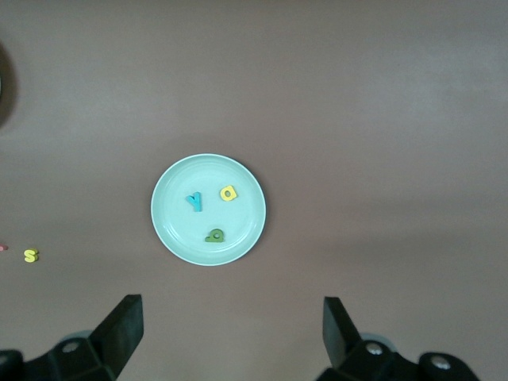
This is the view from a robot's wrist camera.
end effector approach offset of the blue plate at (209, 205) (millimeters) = 389
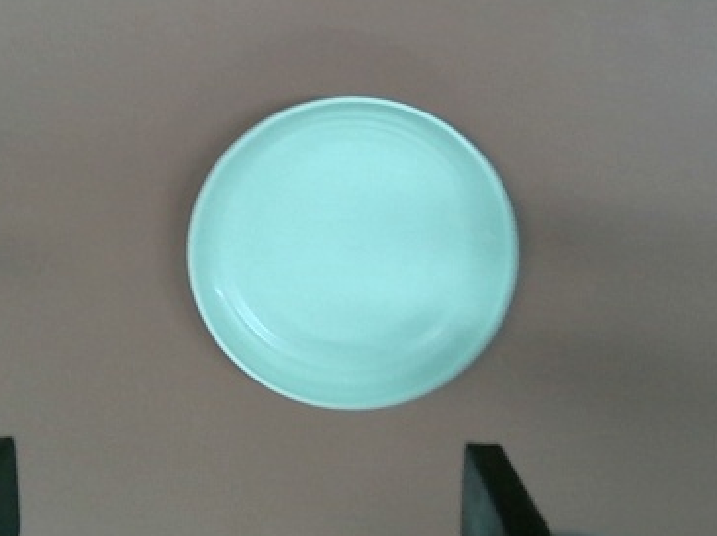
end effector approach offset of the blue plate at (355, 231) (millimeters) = 316
